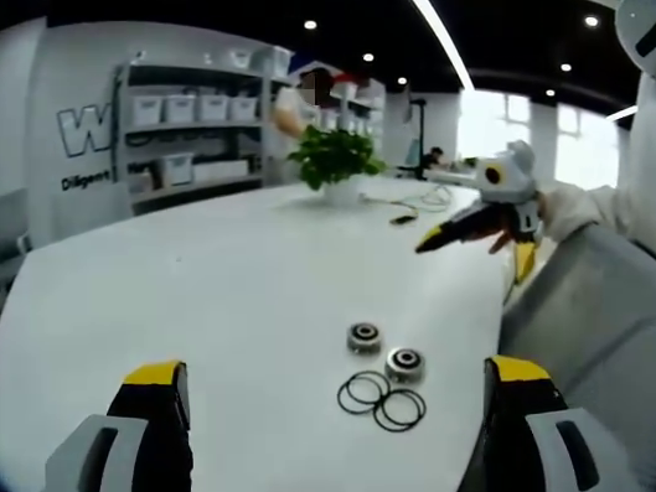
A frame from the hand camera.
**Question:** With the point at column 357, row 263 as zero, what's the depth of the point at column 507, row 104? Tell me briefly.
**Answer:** 10.7 feet more distance.

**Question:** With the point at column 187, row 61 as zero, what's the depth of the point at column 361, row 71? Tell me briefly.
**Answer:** 8.6 feet more distance.

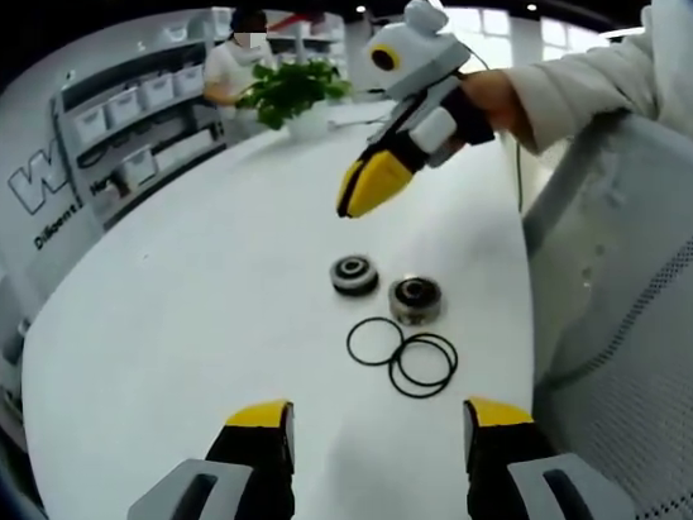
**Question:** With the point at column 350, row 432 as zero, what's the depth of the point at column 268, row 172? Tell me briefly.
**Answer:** 1.5 feet more distance.

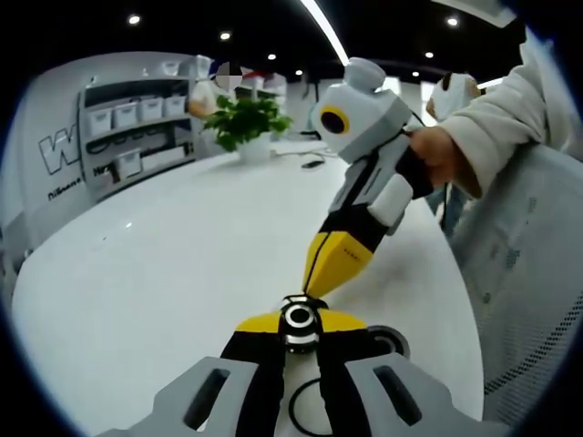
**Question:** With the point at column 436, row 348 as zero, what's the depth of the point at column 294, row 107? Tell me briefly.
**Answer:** 14.9 feet more distance.

